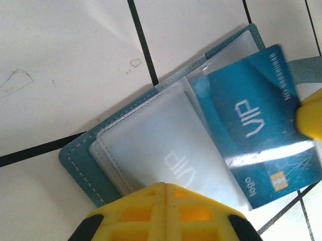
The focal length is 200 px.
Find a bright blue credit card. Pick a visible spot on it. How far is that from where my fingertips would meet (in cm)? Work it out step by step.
Where the fingertips would meet: at (163, 194), depth: about 9.4 cm
Bright blue credit card: at (251, 125), depth: about 11.2 cm
Ahead = object depth - fingertip depth = 11.2 - 9.4 = 1.8 cm
Right of the fingertips: about 5.1 cm
Down from the fingertips: about -3.2 cm
Total distance = sqrt(ahead^2 + right^2 + down^2) = sqrt(1.8^2 + 5.1^2 + (-3.2)^2) = 6.3 cm
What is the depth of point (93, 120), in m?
0.095
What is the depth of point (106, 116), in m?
0.098
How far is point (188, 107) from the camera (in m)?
0.109
